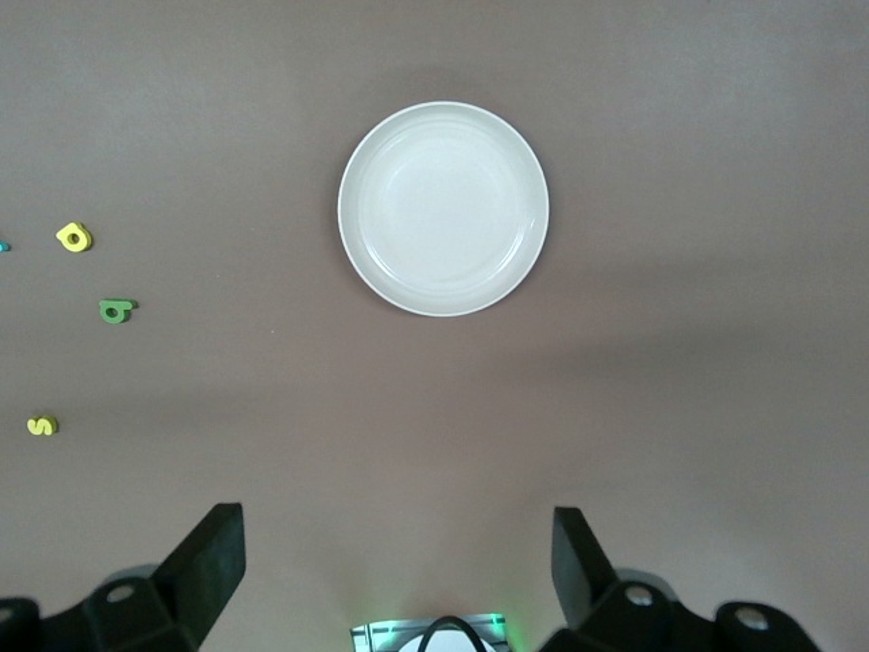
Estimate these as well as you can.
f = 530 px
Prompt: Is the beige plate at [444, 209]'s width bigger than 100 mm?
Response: yep

